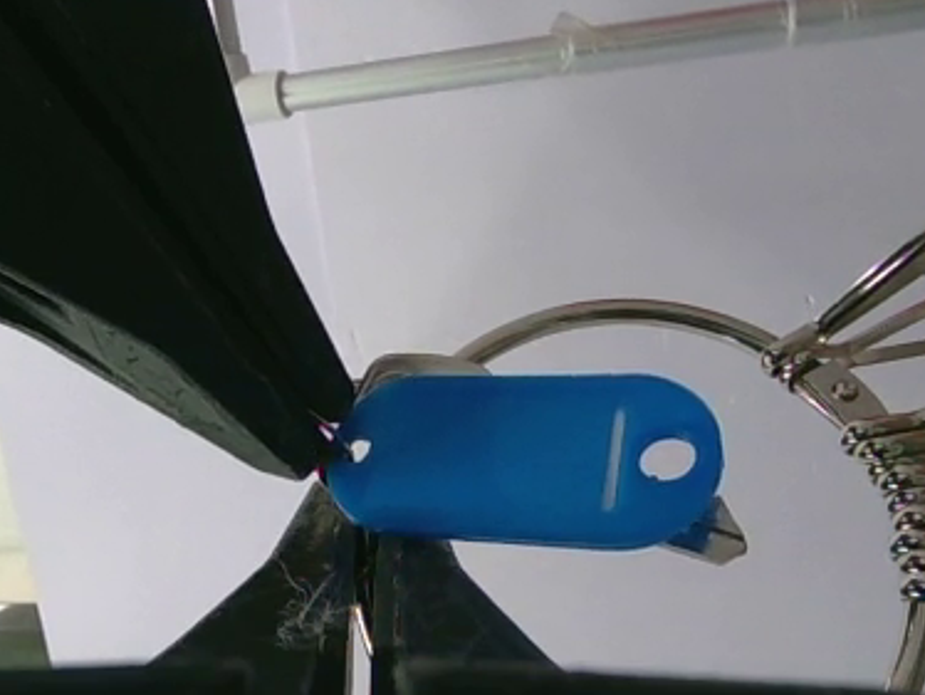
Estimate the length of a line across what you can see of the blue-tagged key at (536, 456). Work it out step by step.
Real size: about 2.0 cm
Edges: (529, 545), (543, 377)
Size in pixels = sqrt((543 - 529)^2 + (545 - 377)^2) = 169 px
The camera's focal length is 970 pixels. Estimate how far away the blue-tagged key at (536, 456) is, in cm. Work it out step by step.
Depth = focal length * real size / size in pixels = 970 * 2.0 / 169 = 11.5 cm
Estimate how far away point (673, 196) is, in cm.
67.2
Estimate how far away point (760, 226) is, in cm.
66.1
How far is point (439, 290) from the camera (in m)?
0.742
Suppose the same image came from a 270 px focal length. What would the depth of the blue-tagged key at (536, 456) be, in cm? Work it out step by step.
Depth = focal length * real size / size in pixels = 270 * 2.0 / 169 = 3.2 cm
